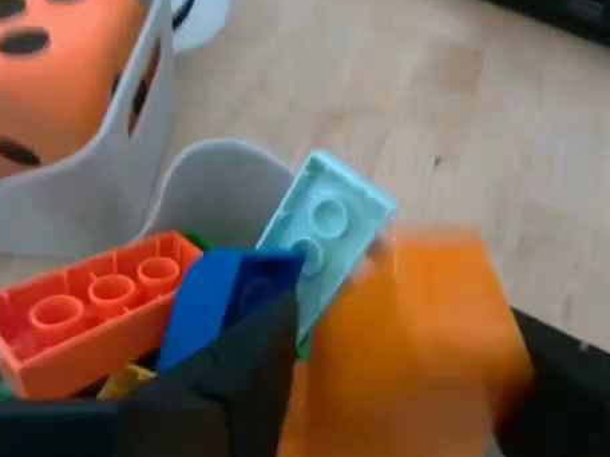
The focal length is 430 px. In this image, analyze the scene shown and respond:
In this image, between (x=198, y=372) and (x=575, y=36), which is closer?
(x=198, y=372)

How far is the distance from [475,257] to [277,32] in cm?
27.3

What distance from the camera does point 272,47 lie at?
30.1 cm

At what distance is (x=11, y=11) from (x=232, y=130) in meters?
0.116

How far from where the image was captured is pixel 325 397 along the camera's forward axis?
0.091 meters

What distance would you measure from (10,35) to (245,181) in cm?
10.0

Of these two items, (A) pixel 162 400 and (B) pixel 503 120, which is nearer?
(A) pixel 162 400

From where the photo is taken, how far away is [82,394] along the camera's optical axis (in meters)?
0.134

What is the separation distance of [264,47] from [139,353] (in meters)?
0.234

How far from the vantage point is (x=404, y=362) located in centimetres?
7.3

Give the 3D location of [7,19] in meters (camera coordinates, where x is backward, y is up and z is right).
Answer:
(-0.168, 0.078, -0.110)

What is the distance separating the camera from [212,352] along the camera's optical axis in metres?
0.074

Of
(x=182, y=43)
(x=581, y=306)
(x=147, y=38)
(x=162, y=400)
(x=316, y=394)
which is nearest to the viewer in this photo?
(x=162, y=400)

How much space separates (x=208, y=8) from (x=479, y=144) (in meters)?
0.205

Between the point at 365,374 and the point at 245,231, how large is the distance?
0.101 metres

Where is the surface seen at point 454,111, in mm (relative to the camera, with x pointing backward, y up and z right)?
(-291, 80, 103)

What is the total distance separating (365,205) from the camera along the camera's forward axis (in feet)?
0.428

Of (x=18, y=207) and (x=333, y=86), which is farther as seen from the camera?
(x=333, y=86)

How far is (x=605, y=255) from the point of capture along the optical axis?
0.245 meters

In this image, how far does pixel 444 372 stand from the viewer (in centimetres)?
7.1

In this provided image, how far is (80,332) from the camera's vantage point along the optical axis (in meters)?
0.125

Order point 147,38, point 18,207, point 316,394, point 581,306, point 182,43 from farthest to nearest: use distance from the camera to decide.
point 182,43 → point 581,306 → point 147,38 → point 18,207 → point 316,394

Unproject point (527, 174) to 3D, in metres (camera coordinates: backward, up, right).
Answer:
(-0.270, 0.035, 0.144)
